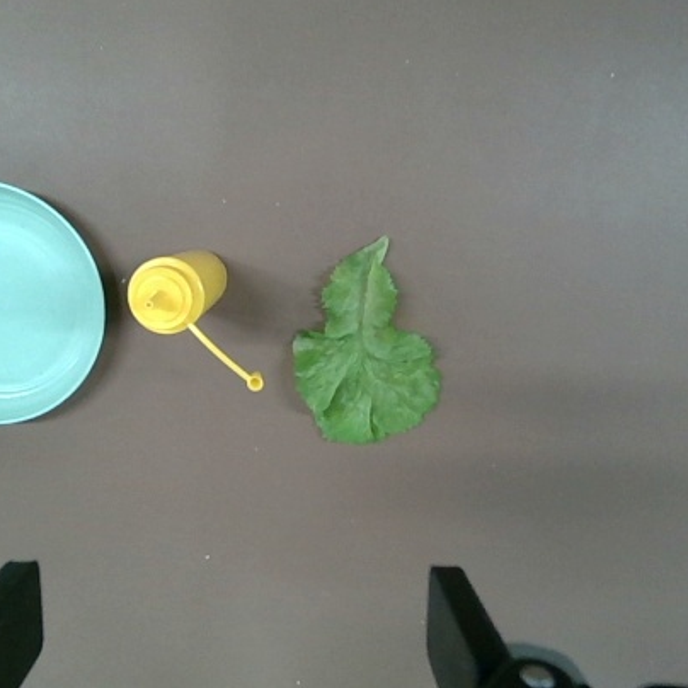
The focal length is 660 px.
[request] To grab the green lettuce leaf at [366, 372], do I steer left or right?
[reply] Right.
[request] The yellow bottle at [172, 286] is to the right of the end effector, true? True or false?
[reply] False.
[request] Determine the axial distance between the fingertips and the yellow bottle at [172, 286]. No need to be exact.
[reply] 9 inches.
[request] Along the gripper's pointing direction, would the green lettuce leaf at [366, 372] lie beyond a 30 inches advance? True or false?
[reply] False.
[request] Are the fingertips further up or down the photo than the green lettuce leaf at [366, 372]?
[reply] Down.
